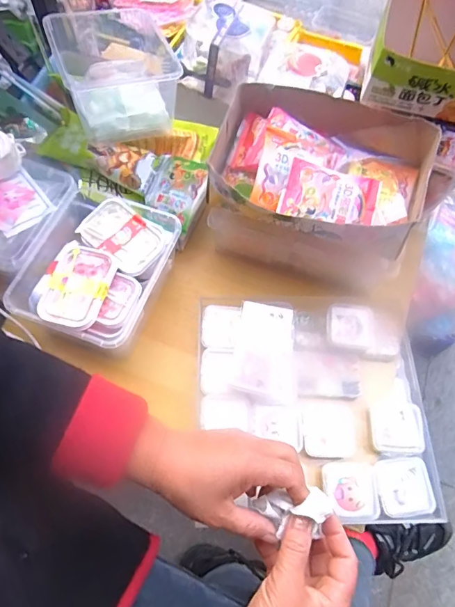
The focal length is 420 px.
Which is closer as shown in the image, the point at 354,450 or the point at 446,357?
the point at 354,450

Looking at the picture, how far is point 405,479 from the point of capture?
0.433 meters

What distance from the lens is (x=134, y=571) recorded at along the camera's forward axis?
39.1 cm

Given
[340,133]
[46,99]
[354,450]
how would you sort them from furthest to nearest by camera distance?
[46,99] → [340,133] → [354,450]

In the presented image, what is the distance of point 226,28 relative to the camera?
0.545m

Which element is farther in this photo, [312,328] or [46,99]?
[46,99]

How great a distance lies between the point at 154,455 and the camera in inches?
12.61

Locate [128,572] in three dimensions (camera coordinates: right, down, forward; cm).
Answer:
(-9.1, 24.8, 38.3)

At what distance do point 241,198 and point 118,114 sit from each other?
0.205 m

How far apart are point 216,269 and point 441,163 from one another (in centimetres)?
29.8

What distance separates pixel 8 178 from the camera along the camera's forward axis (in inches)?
18.97

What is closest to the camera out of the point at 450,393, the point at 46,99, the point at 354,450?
the point at 354,450

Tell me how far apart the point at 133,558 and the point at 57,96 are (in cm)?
61.7

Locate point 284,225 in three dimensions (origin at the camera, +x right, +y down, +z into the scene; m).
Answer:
(0.062, -0.085, 0.455)

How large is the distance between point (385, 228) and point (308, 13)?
146.8 cm

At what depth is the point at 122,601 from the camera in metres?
0.361

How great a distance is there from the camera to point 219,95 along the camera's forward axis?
589 mm

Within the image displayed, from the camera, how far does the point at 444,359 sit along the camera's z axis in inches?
41.86

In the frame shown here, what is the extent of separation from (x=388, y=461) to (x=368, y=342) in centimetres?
13.0

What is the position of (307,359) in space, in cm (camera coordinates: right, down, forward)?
(9.3, 6.6, 48.7)

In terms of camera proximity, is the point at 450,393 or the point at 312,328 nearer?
the point at 312,328

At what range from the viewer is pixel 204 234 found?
0.556m

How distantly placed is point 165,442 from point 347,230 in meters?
0.267
